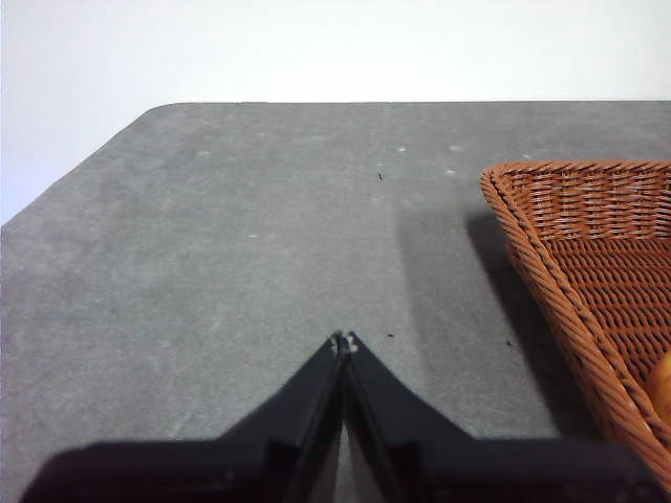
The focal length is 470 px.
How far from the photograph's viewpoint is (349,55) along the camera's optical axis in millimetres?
687

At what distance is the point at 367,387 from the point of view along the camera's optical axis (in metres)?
0.097

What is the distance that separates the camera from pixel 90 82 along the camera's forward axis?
0.699 meters

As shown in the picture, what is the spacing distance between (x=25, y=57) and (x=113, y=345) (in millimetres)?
595

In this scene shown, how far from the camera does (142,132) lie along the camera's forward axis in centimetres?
63.2

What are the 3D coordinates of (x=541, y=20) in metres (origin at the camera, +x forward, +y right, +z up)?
(0.664, 0.275, 0.322)

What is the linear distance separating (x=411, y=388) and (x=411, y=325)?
0.169 feet

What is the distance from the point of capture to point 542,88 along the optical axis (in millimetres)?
717

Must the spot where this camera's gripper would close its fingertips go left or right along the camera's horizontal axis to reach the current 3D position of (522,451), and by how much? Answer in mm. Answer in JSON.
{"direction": "right", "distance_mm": 21}

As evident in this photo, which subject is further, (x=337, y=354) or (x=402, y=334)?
(x=402, y=334)

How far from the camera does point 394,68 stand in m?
0.697

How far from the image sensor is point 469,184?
48.2cm

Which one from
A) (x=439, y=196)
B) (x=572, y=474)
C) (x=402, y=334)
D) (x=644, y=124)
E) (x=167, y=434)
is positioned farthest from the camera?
(x=644, y=124)

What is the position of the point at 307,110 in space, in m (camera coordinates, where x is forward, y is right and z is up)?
(0.702, -0.053, 0.209)

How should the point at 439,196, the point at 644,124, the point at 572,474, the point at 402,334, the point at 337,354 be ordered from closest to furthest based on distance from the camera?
the point at 572,474
the point at 337,354
the point at 402,334
the point at 439,196
the point at 644,124

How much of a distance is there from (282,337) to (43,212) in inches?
11.36

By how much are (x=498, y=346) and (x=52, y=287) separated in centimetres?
30.9

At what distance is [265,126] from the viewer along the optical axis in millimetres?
645

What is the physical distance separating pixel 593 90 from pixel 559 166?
1.459ft

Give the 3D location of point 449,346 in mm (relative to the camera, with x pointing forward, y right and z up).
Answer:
(292, 65, -58)

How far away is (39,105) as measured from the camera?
2.333ft

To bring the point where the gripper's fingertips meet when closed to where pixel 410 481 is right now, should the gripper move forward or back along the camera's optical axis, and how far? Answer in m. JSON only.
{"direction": "back", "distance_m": 0.074}

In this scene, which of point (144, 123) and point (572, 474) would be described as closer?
point (572, 474)

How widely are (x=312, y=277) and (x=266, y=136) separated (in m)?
0.313

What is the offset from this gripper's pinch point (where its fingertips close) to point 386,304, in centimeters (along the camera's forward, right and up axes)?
(19.4, 3.0, -0.9)

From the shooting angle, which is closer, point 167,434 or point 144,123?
point 167,434

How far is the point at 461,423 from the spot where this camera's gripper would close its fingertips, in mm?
142
